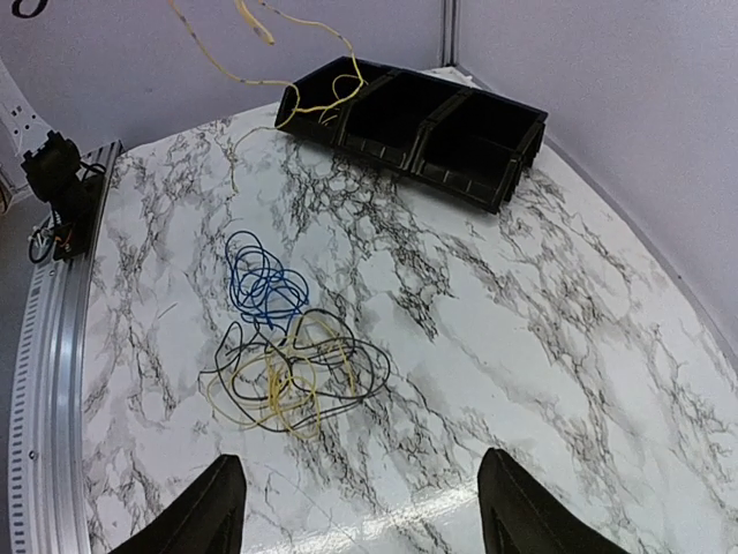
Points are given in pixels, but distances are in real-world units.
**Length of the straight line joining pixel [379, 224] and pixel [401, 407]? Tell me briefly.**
Best guess: 224 mm.

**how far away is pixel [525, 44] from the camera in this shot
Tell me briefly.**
Depth: 554 mm.

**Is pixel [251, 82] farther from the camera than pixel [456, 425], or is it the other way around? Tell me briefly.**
Pixel [251, 82], by depth.

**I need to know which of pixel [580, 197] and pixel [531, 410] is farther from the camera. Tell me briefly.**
Pixel [580, 197] is farther.

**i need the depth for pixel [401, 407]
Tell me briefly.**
Roughly 336 mm.

